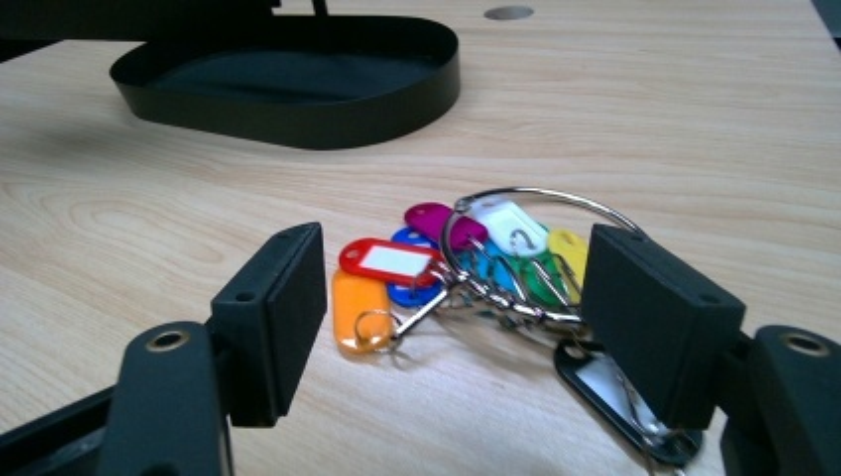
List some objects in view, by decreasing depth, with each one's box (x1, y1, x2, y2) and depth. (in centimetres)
black oval tray: [111, 16, 460, 149]; 34.9 cm
purple key tag: [405, 202, 488, 252]; 19.7 cm
white key tag: [470, 198, 547, 258]; 18.4 cm
red key tag: [339, 238, 442, 288]; 17.4 cm
yellow key tag: [547, 230, 589, 286]; 17.0 cm
blue key tag: [387, 226, 442, 307]; 16.6 cm
blue key tag: [458, 240, 516, 294]; 16.5 cm
orange key tag: [331, 270, 395, 353]; 15.7 cm
metal key ring: [353, 309, 403, 351]; 15.1 cm
black key tag: [553, 339, 704, 468]; 13.8 cm

